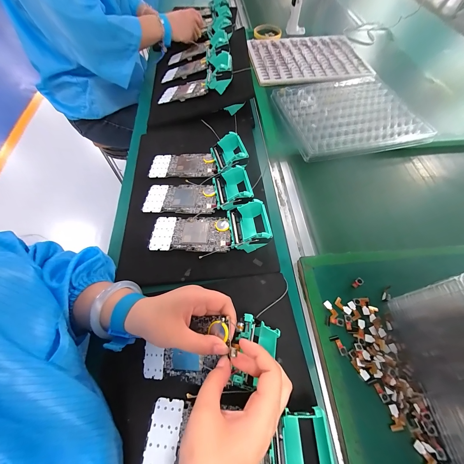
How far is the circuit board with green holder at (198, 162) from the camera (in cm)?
42.2
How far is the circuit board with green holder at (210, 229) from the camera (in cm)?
34.7
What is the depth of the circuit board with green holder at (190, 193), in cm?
38.5
